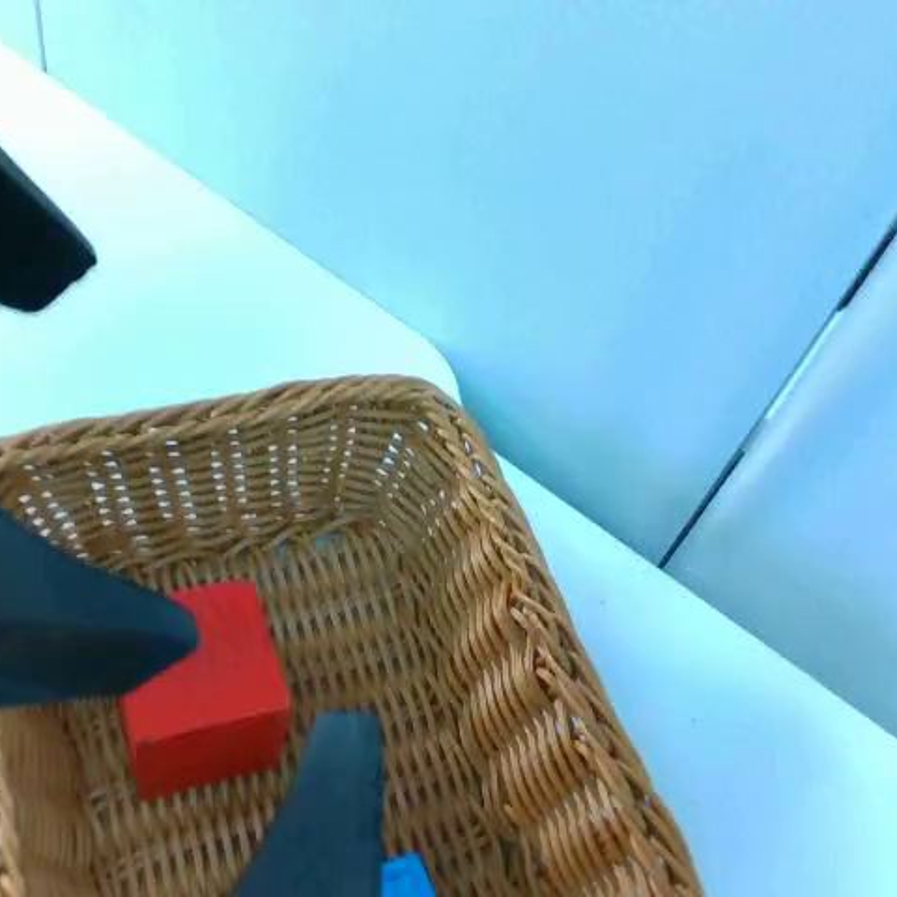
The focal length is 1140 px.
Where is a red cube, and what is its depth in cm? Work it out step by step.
Position in the image: (210, 720)
Edge pixels: (122, 707), (281, 664)
Size in pixels = √((281 − 122)² + (707 − 664)²) = 165 px
Actual size ≈ 5.0 cm
Depth = focal length × actual size / size in pixels = 1140 × 5.0 / 165 = 34.5 cm
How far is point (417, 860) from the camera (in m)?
0.329
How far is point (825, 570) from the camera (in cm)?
45.0
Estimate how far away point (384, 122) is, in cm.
46.2
